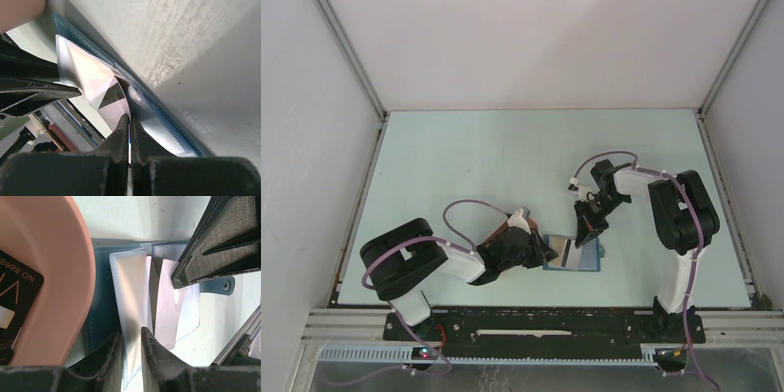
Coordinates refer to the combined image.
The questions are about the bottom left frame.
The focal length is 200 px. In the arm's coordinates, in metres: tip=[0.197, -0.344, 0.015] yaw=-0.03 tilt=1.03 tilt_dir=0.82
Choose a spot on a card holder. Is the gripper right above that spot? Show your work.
Card holder: at (100, 297)
Going straight down, the gripper lands at: (131, 331)
Offset right in the image: about -0.020 m
Offset up in the image: about 0.025 m
Image right, in the arm's axes = (cos(yaw), sin(yaw)) = (cos(-0.03), sin(-0.03)) = (1.000, -0.030)
Image up, in the arm's axes = (-sin(yaw), cos(yaw)) = (0.030, 1.000)
Move = offset right * image right + offset up * image up = -0.020 * (1.000, -0.030) + 0.025 * (0.030, 1.000) = (-0.019, 0.026) m
Target = tip + move = (0.197, -0.344) + (-0.019, 0.026) = (0.178, -0.318) m
Distance to move = sqrt((-0.019)^2 + 0.026^2) = 0.032 m
Lined up (within 0.02 m)? 0.032 >= 0.02, so no
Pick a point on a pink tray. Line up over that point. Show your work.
Pink tray: at (61, 279)
Going straight down, the gripper lands at: (131, 331)
Offset right in the image: about -0.058 m
Offset up in the image: about 0.040 m
Image right, in the arm's axes = (cos(yaw), sin(yaw)) = (cos(-0.03), sin(-0.03)) = (1.000, -0.030)
Image up, in the arm's axes = (-sin(yaw), cos(yaw)) = (0.030, 1.000)
Move = offset right * image right + offset up * image up = -0.058 * (1.000, -0.030) + 0.040 * (0.030, 1.000) = (-0.057, 0.042) m
Target = tip + move = (0.197, -0.344) + (-0.057, 0.042) = (0.140, -0.302) m
Distance to move = sqrt((-0.057)^2 + 0.042^2) = 0.071 m
Lined up already (within 0.02 m)? 0.071 >= 0.02, so no
